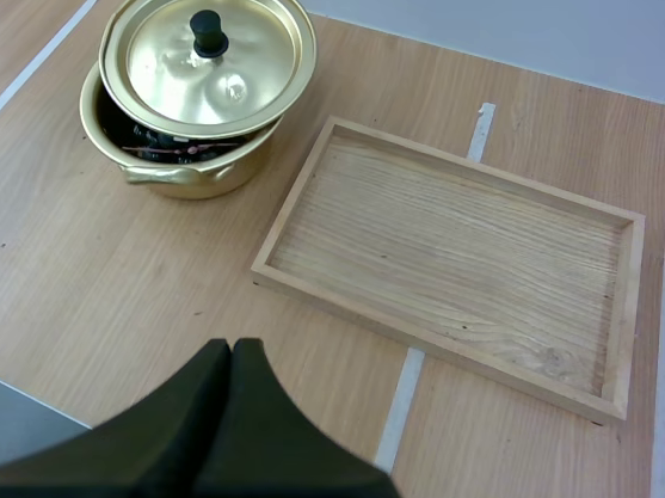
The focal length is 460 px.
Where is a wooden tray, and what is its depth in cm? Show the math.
Pixel: (504, 274)
Edges: (294, 185), (634, 325)
Apparent size = √((634 - 294)² + (325 - 185)²) = 368 px
Actual size ≈ 26.1 cm
Depth = focal length · actual size / apparent size = 460 · 26.1 / 368 = 32.6 cm
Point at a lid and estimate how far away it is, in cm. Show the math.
Pixel: (209, 50)
Edges: (100, 54), (315, 54)
Apparent size = 315 - 100 = 215 px
Actual size ≈ 16.4 cm
Depth = focal length · actual size / apparent size = 460 · 16.4 / 215 = 35.1 cm
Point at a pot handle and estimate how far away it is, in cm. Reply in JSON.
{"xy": [178, 176], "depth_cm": 30.5}
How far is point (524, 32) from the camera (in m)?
0.43
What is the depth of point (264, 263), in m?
0.34
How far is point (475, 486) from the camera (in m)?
0.29
